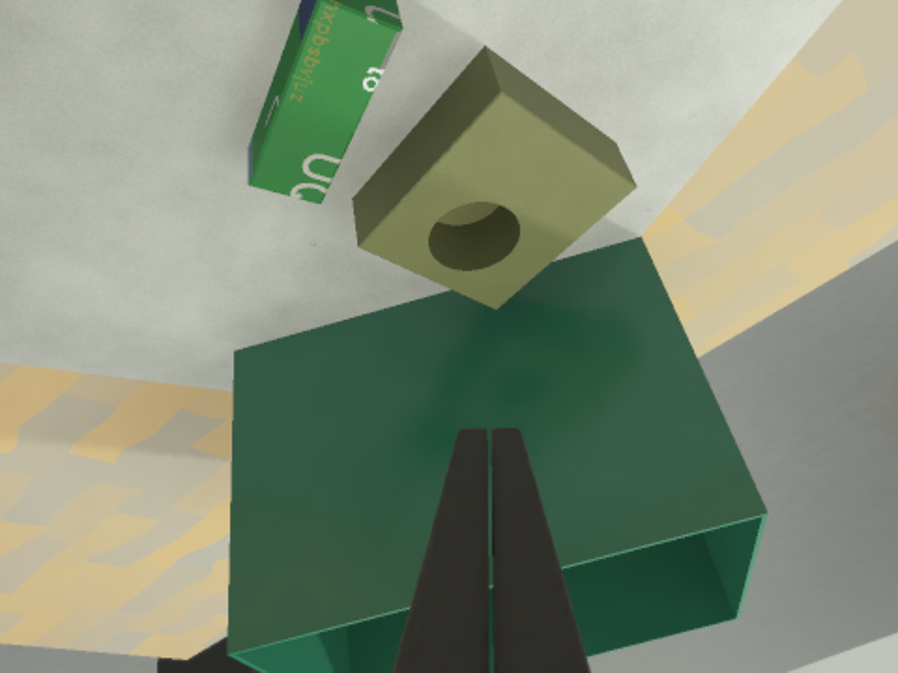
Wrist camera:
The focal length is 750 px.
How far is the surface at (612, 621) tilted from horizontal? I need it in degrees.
90 degrees
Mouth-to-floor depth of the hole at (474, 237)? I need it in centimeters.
2cm
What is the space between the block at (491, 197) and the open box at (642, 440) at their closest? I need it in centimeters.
1cm
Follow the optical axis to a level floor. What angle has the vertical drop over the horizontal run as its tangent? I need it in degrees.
38 degrees
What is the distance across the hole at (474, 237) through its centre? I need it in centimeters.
3cm
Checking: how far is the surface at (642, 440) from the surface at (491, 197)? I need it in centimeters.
9cm
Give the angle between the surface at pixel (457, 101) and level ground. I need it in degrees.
90 degrees
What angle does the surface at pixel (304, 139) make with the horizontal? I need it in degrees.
0 degrees
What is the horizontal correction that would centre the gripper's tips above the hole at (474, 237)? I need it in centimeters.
5cm
